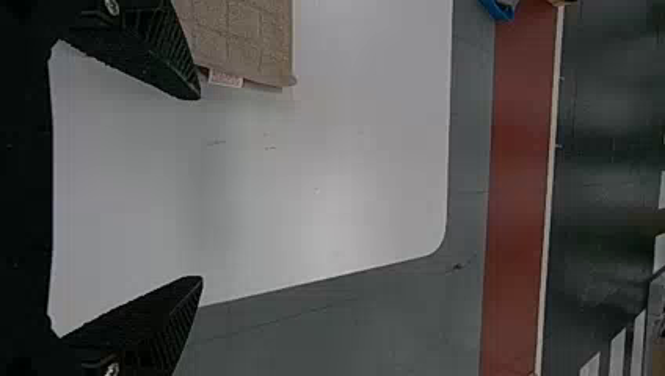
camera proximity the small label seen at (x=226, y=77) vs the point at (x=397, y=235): the small label seen at (x=226, y=77)
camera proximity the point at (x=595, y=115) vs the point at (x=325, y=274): the point at (x=325, y=274)
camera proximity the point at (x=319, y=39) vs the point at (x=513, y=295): the point at (x=319, y=39)
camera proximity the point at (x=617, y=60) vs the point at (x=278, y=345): the point at (x=278, y=345)
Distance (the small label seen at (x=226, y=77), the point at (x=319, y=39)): 0.112 metres
